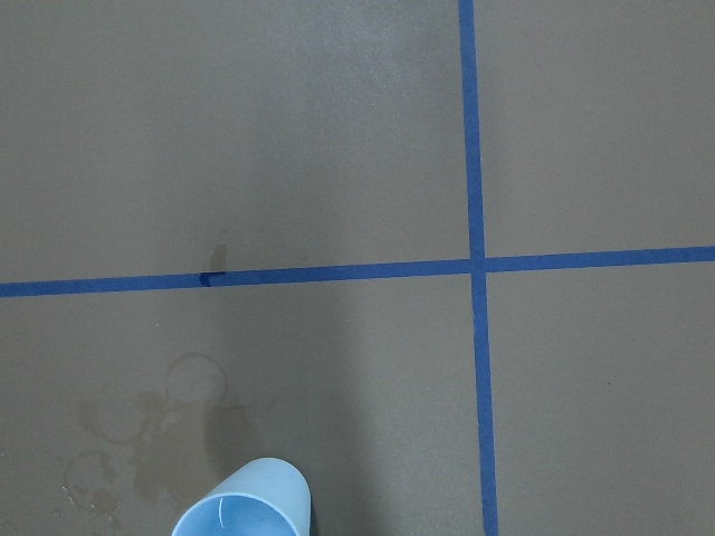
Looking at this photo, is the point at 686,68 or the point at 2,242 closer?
the point at 686,68

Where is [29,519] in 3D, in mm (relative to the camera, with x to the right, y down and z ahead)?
(-238, 184, 371)

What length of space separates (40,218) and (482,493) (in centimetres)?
36.6

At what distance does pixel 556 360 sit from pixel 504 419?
0.05m

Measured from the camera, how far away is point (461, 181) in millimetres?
352

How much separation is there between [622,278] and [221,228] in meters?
0.28

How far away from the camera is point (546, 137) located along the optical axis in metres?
0.35

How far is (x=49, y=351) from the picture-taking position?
0.37 m

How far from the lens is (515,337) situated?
351 millimetres

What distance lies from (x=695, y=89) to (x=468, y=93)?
15.0 centimetres

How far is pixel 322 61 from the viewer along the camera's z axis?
0.36m

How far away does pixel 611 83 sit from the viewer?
34.5 centimetres

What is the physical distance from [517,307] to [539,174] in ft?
0.30

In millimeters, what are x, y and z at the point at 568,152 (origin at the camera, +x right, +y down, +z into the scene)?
(142, -77, 348)

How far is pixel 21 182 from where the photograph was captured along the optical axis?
369 millimetres

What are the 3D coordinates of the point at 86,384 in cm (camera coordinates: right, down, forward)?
(-19.4, 8.5, 36.8)

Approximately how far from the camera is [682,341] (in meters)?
0.34

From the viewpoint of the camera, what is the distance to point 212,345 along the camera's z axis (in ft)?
1.19

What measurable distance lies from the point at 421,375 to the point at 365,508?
0.331ft
